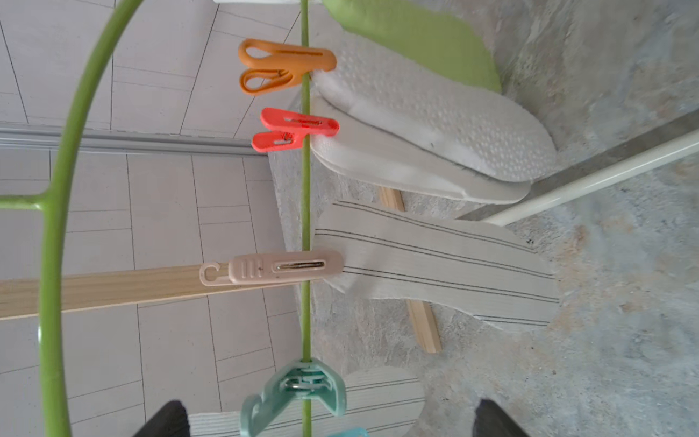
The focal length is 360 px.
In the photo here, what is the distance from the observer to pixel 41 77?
540 millimetres

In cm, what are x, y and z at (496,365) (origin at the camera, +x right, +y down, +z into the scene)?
(15.7, 14.8, 41.0)

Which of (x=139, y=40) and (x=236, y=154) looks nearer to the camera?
(x=139, y=40)

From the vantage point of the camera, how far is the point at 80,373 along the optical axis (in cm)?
60.0

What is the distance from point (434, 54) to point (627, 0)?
0.525 ft

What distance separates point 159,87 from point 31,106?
217 mm

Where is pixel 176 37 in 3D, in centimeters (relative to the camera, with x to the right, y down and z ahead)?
(-27.4, -26.5, 54.1)

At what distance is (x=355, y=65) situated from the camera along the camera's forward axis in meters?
0.217

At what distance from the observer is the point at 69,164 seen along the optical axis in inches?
5.01

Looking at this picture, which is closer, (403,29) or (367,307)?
(403,29)

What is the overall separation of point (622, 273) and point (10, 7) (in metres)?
0.732

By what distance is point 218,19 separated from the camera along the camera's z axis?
532 millimetres

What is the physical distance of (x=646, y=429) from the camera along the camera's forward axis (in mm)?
307

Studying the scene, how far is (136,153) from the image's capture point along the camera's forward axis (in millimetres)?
738

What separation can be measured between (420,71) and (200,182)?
0.677 m

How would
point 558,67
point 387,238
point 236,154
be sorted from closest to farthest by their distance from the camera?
point 387,238, point 558,67, point 236,154

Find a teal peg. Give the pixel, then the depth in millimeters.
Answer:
(293,394), 165 millimeters

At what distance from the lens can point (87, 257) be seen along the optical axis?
0.649 m
